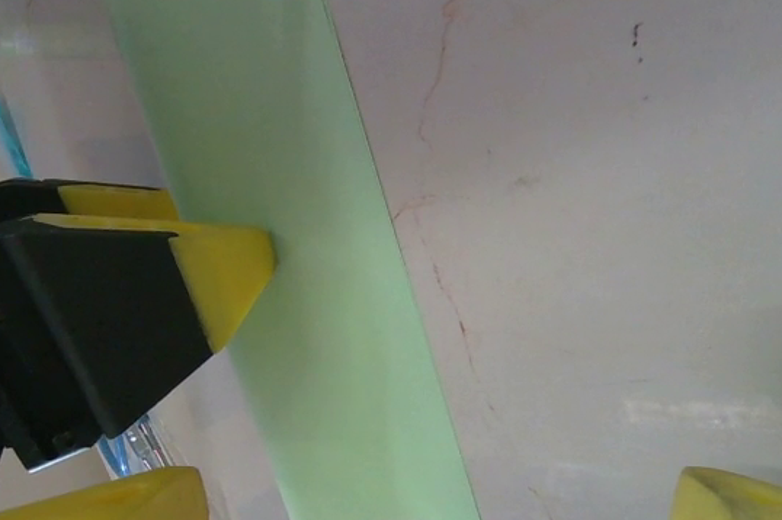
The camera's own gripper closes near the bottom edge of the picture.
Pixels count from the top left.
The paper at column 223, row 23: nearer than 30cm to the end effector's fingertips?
yes
